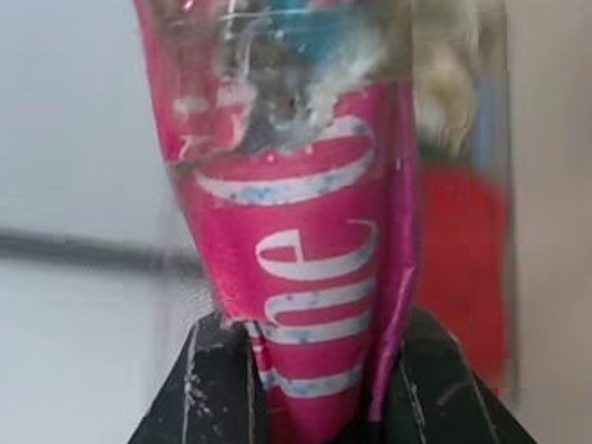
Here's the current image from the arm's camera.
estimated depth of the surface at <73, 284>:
76.9 cm
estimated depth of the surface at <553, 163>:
45.6 cm
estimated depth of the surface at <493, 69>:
50.8 cm
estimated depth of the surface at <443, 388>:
6.7 cm
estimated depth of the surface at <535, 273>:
45.5 cm
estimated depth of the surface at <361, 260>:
6.5 cm
